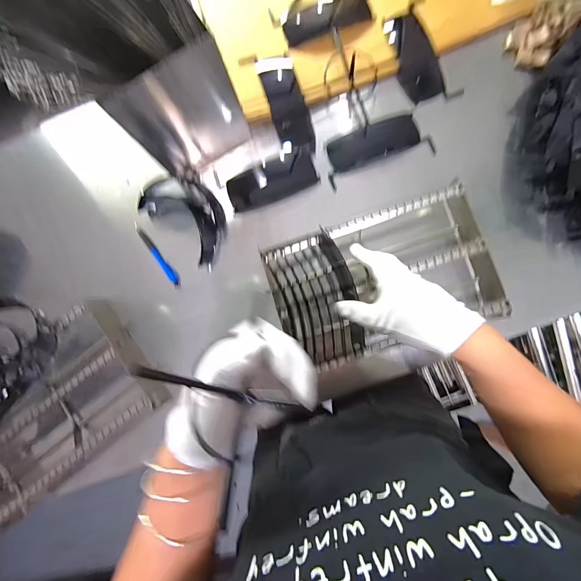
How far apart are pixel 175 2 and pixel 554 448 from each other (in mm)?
654

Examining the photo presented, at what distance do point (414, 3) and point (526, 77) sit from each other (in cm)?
22.1

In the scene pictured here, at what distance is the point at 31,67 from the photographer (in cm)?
29.6

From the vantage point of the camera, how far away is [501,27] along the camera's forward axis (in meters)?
0.52

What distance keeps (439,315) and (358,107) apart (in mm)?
387

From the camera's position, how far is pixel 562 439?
11.77 inches

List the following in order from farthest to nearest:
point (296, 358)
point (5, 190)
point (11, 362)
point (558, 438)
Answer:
point (5, 190), point (11, 362), point (558, 438), point (296, 358)

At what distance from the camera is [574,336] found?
0.65 metres

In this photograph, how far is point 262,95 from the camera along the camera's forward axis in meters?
0.54

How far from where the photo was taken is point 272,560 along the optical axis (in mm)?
210

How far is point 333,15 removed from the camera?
636 mm

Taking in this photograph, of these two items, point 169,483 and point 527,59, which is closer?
point 169,483

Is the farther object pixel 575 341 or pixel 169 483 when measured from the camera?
pixel 575 341

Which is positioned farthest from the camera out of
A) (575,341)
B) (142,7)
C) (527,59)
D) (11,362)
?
(575,341)

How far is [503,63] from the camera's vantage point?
528mm

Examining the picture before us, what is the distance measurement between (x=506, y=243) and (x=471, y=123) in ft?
0.77

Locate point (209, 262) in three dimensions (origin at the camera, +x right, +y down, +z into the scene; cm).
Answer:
(-13.4, -4.7, 53.4)

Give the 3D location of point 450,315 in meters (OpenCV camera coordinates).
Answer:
(0.168, 0.026, 0.339)

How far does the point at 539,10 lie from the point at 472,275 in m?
0.44

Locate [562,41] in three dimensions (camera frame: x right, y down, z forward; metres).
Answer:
(0.427, -0.391, 0.507)

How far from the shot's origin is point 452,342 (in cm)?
31.9

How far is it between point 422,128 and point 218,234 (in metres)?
0.38
